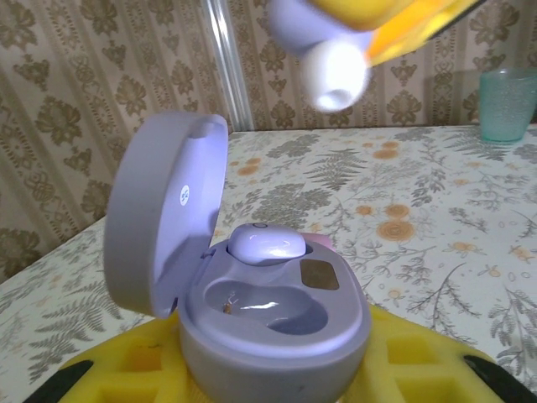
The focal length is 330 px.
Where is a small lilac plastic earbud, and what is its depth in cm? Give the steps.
Location: (260, 243)
Edge pixels: (228, 244), (305, 244)
Span in the image = 305 - 228 = 77 px
Physical span: about 2.1 cm
Depth = focal length * physical span / span in the image = 330 * 2.1 / 77 = 9.0 cm
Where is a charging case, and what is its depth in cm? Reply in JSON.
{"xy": [274, 333], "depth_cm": 5.6}
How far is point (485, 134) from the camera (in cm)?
50.9
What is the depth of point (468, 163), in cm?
46.2
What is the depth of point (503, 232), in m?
0.326
